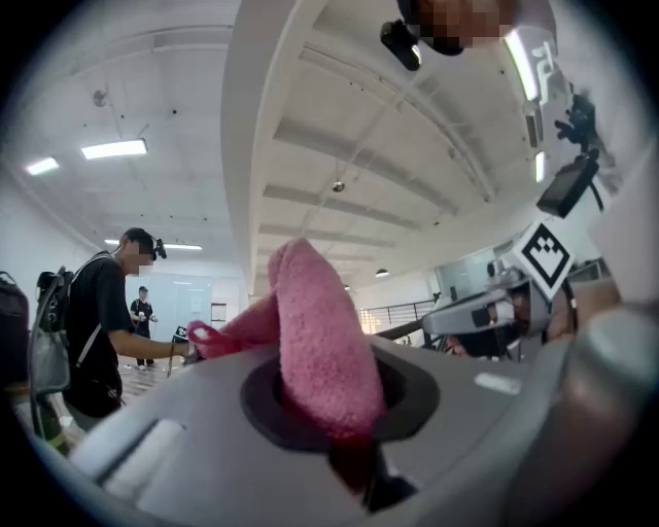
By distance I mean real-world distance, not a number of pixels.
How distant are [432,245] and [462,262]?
1837 millimetres

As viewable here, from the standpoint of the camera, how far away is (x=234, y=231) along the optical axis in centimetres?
158.1

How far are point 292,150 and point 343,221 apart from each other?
282.6 centimetres

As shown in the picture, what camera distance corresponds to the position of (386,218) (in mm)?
4494

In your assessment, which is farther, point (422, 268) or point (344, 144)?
point (422, 268)

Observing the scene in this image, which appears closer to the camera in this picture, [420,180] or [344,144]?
[344,144]

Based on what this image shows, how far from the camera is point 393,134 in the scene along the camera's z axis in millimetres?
1968

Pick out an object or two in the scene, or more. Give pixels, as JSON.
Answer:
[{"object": "cloth", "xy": [318, 340]}]

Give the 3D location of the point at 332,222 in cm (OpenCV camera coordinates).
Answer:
(4.7, -101.9, 462.4)

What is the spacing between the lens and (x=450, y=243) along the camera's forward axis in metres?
4.488

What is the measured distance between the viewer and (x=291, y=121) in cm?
170.7

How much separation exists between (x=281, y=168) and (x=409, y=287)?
620.0 centimetres

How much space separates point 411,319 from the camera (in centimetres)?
568.6

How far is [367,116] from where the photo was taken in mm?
1720

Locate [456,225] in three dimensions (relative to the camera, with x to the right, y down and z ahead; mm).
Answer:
(4229, -1021, 4308)

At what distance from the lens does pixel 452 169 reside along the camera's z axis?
257.8cm

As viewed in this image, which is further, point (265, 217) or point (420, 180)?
point (265, 217)

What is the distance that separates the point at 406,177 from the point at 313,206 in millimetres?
2181
